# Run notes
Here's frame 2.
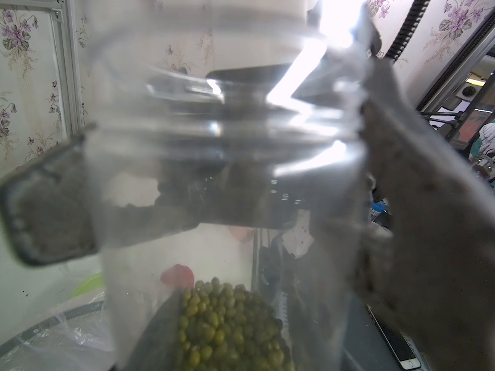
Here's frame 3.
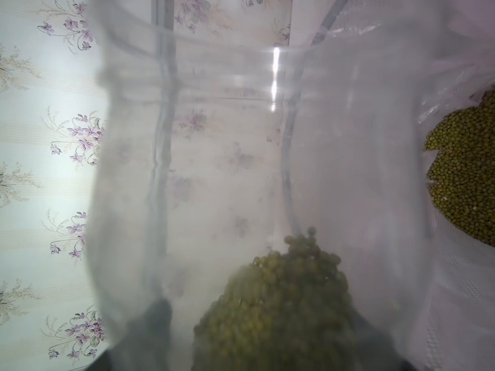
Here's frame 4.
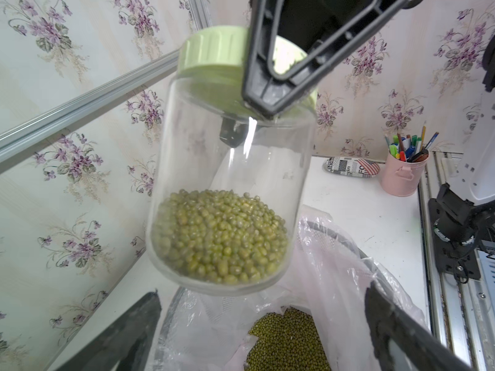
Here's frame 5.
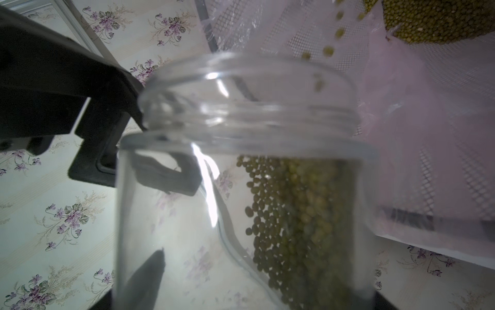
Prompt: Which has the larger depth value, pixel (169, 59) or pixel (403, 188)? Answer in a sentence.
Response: Pixel (169, 59) sits farther back.

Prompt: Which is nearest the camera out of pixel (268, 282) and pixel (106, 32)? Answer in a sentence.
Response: The nearer one is pixel (268, 282).

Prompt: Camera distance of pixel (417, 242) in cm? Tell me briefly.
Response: About 9.9 centimetres.

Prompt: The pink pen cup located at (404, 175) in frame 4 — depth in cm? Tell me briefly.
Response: Estimated at 52.1 centimetres.

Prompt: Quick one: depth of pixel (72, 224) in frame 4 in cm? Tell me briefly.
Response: Roughly 52.4 centimetres.

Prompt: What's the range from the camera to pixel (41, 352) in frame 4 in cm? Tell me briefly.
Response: Close to 50.0 centimetres.

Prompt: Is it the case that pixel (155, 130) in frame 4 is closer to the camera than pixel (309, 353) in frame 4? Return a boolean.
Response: False

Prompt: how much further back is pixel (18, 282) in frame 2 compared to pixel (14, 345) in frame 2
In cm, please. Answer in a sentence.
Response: My estimate is 22.9 centimetres.

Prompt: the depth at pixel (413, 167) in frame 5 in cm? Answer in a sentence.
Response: It's roughly 11.2 centimetres from the lens.

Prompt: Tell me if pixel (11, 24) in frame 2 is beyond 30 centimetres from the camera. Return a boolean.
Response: True

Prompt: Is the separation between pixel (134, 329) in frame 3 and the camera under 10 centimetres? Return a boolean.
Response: False

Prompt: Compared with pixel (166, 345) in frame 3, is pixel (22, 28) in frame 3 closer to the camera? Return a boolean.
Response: False

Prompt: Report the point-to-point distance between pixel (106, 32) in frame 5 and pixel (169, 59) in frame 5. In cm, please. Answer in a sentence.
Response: The distance is about 20.8 centimetres.

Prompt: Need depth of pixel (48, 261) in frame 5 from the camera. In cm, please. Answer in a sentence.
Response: The camera is 47.4 centimetres from pixel (48, 261) in frame 5.

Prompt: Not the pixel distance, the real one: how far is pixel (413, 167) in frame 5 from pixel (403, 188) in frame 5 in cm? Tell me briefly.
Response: Close to 1.5 centimetres.

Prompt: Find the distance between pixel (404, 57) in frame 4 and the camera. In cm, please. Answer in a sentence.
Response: It's about 54.7 centimetres away.

